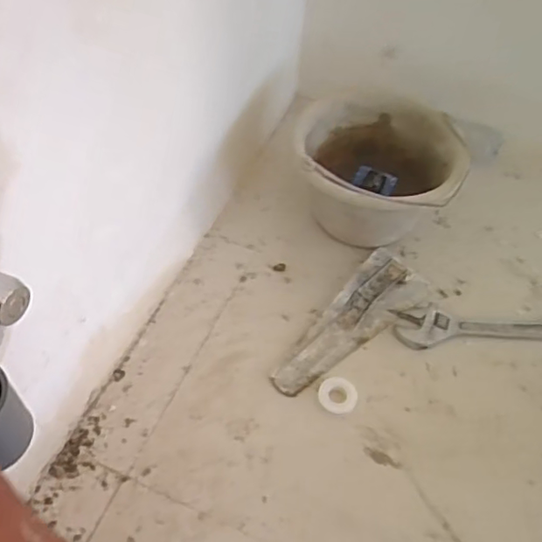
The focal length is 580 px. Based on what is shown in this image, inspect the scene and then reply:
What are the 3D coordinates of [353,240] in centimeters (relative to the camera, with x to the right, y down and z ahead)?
(12.5, -4.6, 87.4)

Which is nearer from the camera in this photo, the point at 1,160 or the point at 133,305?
the point at 1,160

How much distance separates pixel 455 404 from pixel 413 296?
0.553 ft

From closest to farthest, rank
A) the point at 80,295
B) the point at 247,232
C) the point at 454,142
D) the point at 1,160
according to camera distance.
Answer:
1. the point at 1,160
2. the point at 80,295
3. the point at 454,142
4. the point at 247,232

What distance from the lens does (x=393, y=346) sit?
0.820 meters

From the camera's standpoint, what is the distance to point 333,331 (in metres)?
0.829

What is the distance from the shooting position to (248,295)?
2.851 ft

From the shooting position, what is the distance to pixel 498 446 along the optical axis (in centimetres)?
75.2

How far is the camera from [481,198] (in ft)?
3.614

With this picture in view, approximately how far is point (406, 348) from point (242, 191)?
38.8 centimetres

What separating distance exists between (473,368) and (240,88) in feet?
1.726

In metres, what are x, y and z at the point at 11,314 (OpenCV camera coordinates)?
(-0.174, 0.029, 0.389)

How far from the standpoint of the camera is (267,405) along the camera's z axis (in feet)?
2.517

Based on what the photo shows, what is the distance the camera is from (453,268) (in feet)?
3.021

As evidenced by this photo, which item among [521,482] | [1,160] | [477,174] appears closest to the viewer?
[1,160]

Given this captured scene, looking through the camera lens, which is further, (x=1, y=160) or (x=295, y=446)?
(x=295, y=446)

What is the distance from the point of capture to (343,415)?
753 millimetres

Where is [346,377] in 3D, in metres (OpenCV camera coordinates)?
(0.105, 0.147, 0.799)

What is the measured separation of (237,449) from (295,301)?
238mm

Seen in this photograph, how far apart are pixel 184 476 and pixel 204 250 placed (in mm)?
353

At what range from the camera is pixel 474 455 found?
736 millimetres

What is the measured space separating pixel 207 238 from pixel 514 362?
0.499m

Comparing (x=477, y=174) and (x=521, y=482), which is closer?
(x=521, y=482)
